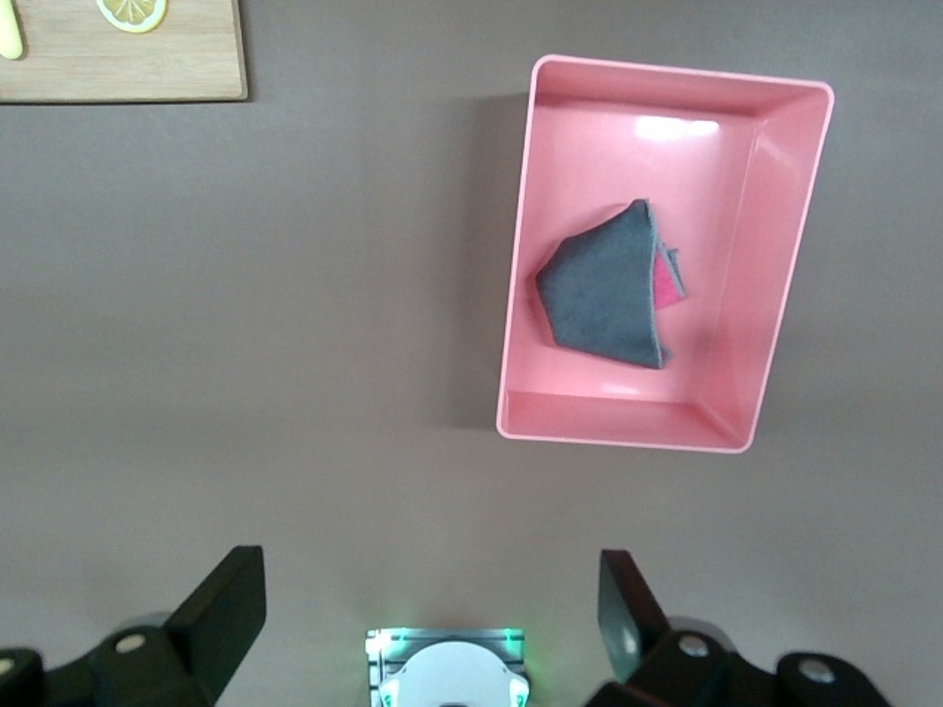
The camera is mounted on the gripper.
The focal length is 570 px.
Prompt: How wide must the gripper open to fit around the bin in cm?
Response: roughly 25.2 cm

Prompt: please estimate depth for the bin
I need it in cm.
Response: roughly 50.8 cm

